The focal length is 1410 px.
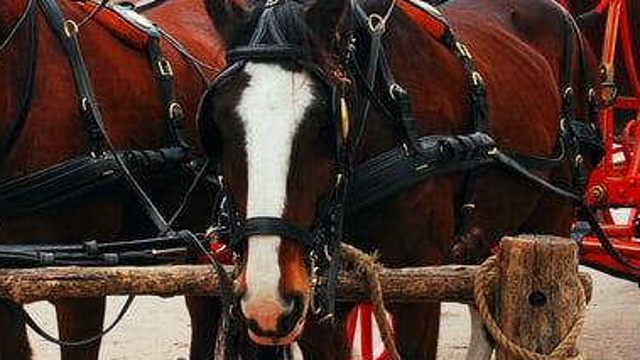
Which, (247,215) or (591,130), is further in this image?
(591,130)

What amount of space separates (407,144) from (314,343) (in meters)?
0.61

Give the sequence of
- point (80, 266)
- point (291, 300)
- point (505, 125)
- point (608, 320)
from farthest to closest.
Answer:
point (608, 320) > point (505, 125) > point (80, 266) > point (291, 300)

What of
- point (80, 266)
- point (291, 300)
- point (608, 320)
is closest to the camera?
point (291, 300)

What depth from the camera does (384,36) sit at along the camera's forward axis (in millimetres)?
4077

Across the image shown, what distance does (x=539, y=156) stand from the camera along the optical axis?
487cm

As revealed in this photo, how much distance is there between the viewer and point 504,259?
10.6ft

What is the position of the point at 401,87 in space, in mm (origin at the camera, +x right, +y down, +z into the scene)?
(230, -263, 3997)

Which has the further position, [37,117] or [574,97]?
[574,97]

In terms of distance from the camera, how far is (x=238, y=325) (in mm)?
3505

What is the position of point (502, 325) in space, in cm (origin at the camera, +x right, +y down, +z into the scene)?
(42, 34, 325)

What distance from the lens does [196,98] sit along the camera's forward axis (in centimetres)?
485

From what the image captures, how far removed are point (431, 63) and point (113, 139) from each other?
3.38 ft

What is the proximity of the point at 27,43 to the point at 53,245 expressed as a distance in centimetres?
62

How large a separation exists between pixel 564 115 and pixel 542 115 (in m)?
0.30

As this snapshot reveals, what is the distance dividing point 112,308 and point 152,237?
10.1 ft

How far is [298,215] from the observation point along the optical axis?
3.33 m

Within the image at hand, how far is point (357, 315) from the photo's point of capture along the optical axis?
20.6 ft

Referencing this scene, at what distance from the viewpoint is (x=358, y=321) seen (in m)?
6.58

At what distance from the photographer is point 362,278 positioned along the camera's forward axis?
11.2 feet

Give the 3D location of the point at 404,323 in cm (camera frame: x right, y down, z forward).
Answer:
(25, 42, 417)

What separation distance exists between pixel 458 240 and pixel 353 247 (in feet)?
3.12

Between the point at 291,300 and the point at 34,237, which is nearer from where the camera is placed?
the point at 291,300
